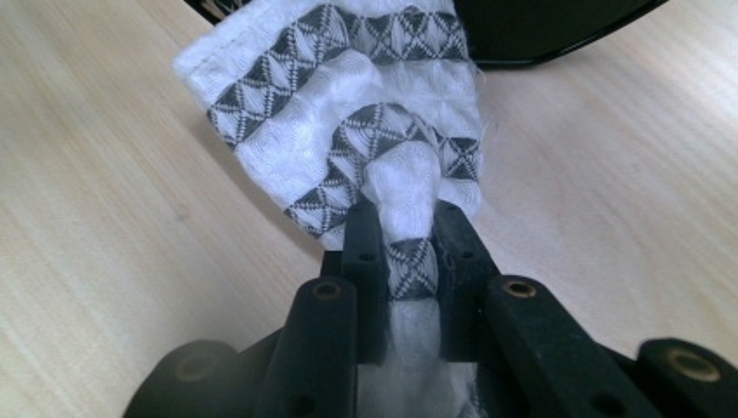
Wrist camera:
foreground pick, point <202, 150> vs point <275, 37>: point <275, 37>
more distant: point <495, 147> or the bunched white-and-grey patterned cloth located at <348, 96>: point <495, 147>
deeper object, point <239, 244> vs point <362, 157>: point <239, 244>
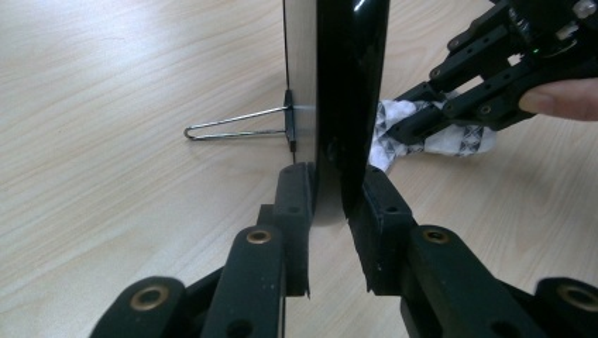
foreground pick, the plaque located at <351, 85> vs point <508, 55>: the plaque located at <351, 85>
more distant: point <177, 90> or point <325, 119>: point <177, 90>
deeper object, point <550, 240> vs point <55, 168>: point <550, 240>
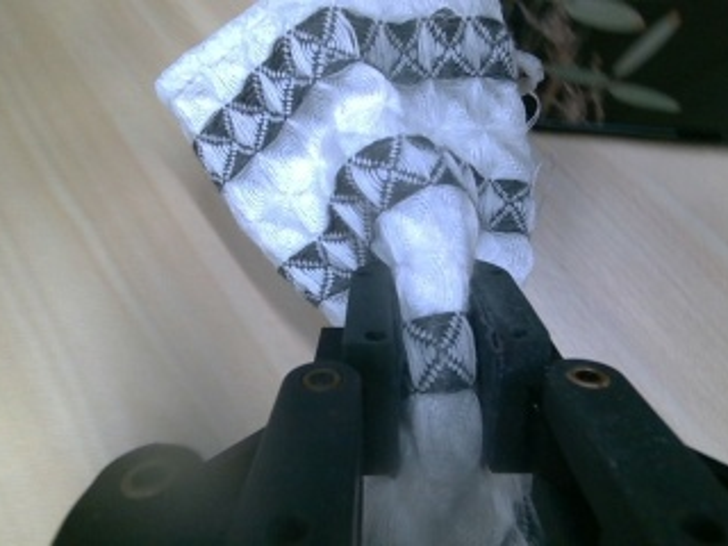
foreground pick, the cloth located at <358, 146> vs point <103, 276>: the cloth located at <358, 146>
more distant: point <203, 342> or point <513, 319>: point <203, 342>
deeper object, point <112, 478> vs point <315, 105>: point <315, 105>
